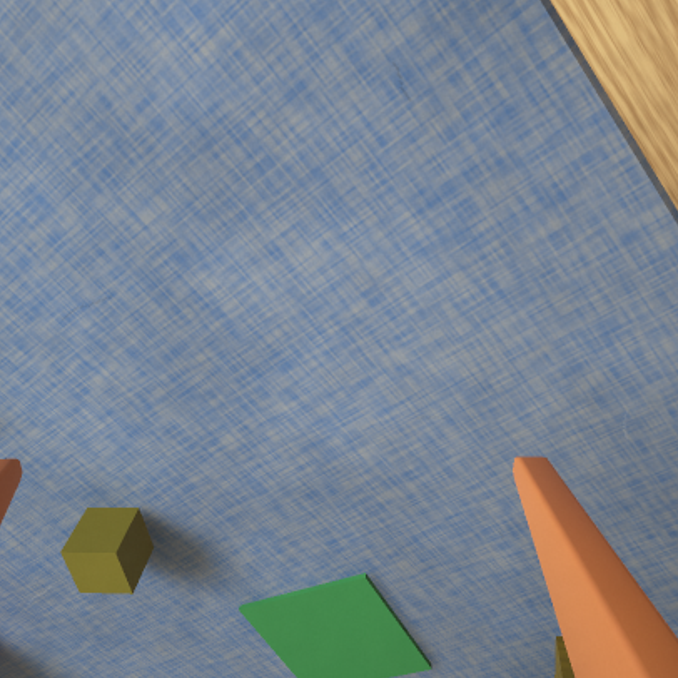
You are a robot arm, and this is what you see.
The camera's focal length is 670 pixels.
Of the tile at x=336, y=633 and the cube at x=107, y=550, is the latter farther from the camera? no
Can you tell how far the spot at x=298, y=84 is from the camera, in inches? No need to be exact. ~7 in
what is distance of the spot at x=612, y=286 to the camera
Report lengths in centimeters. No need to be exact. ~20 cm
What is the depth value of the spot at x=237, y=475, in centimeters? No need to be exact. ~26 cm
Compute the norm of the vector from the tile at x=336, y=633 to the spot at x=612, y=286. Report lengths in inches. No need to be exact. ~8 in
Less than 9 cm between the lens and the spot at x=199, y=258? no
